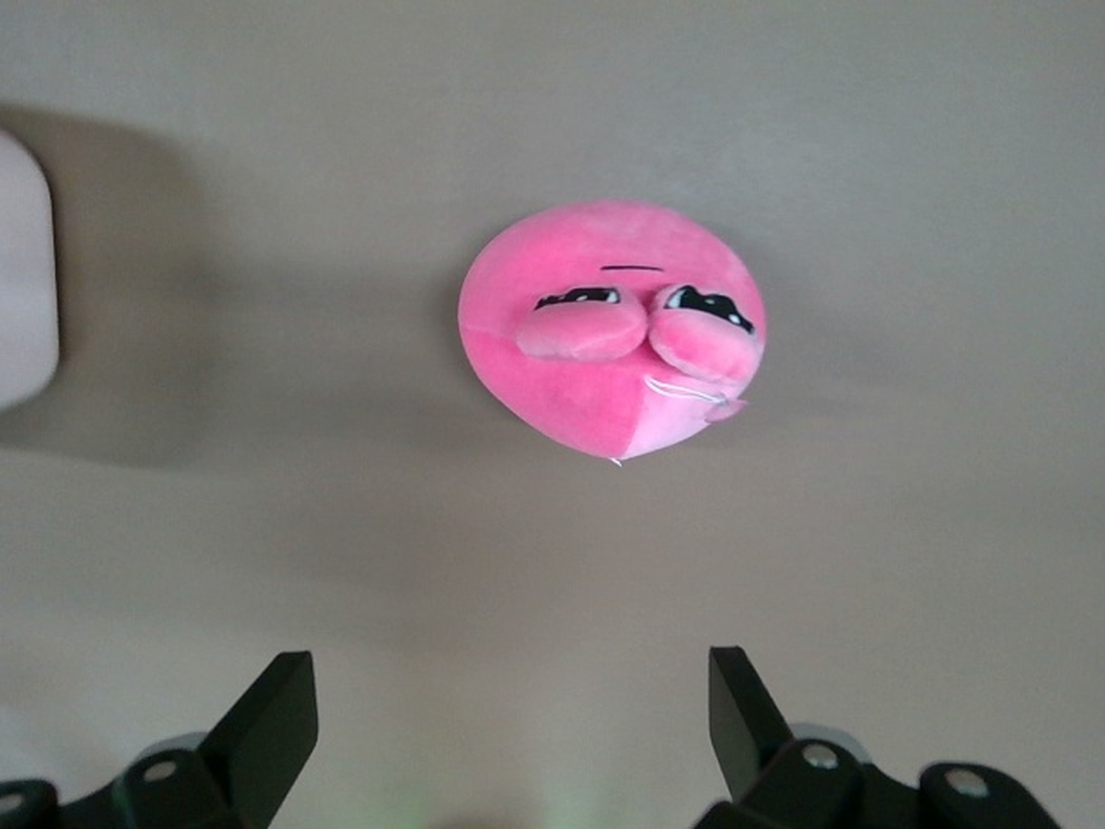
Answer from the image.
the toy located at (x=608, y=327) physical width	0.17 m.
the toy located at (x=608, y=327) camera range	0.30 m.
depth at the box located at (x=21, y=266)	0.45 m.
